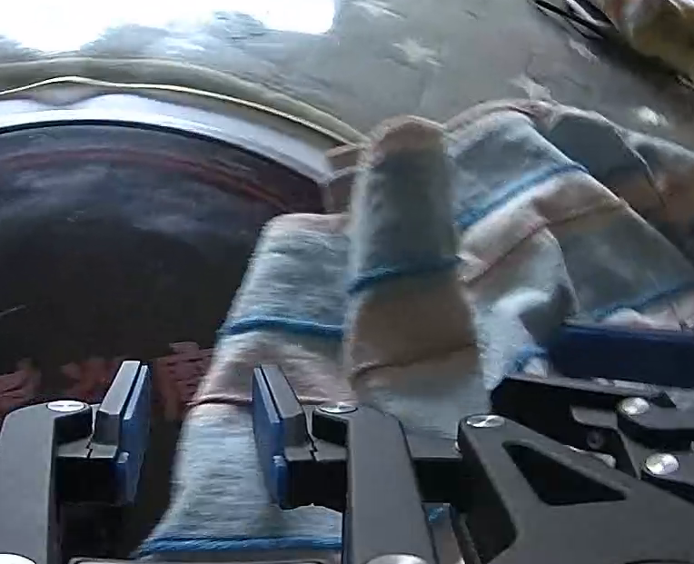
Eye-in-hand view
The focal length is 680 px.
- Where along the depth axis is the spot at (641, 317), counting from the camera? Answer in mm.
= 250
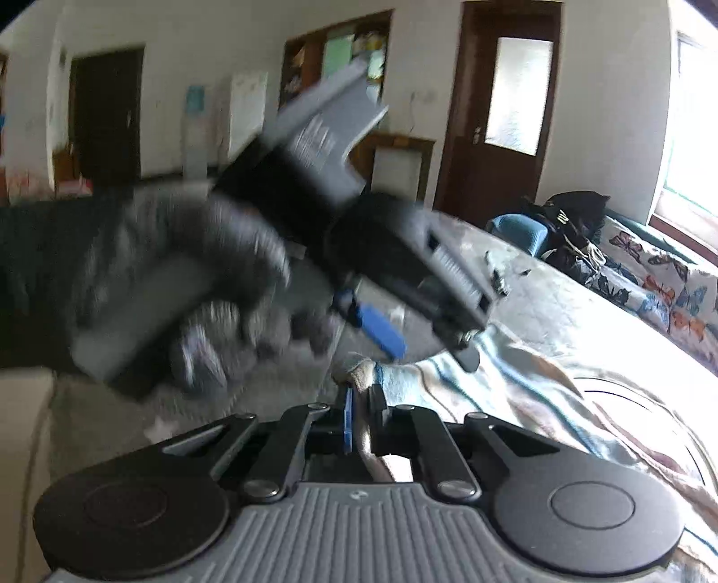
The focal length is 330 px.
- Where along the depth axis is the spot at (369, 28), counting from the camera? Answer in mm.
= 2576
